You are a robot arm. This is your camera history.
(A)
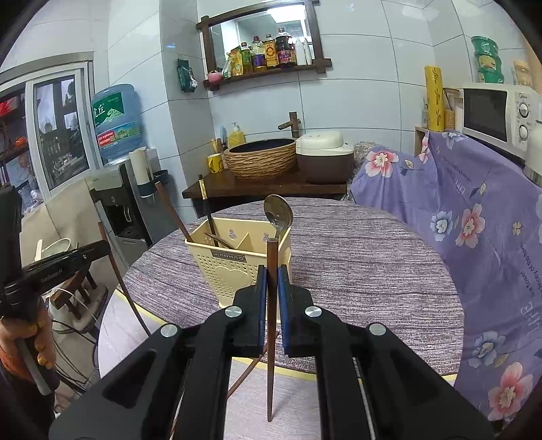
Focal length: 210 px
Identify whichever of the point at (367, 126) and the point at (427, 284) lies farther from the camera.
The point at (367, 126).
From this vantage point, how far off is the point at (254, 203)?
Approx. 722 mm.
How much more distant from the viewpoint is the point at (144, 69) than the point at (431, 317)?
Approx. 504 mm.
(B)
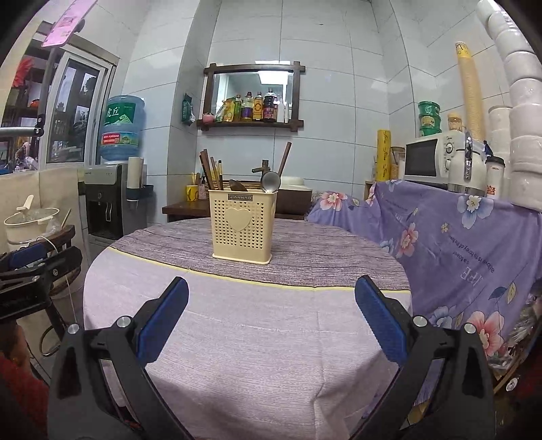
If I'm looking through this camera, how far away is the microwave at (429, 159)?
Approx. 778 mm.
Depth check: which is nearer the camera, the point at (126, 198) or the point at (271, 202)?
The point at (271, 202).
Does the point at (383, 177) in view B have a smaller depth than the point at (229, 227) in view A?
No.
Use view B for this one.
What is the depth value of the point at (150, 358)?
Approx. 58 mm.
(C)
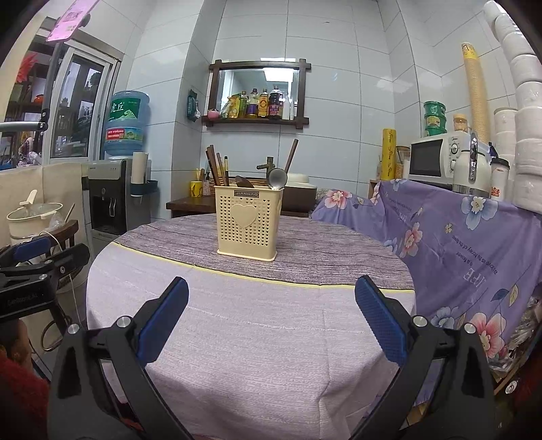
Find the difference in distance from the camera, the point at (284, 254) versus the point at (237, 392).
Approx. 343 mm.
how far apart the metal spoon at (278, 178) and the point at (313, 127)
Approx. 1121 mm.
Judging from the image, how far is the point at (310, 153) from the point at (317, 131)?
Approx. 174 mm.
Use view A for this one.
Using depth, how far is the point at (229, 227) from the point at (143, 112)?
Approx. 1032 mm.
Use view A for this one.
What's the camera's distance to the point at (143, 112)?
Approx. 880 mm.
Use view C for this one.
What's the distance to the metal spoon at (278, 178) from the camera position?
Approx. 450 mm.
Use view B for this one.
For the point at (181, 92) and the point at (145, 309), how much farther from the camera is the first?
Approx. 1009 mm.
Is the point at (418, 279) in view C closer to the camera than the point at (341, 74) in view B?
Yes.
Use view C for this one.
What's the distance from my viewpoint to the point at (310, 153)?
Approx. 1421 mm.
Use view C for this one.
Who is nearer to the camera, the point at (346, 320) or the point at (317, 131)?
The point at (346, 320).
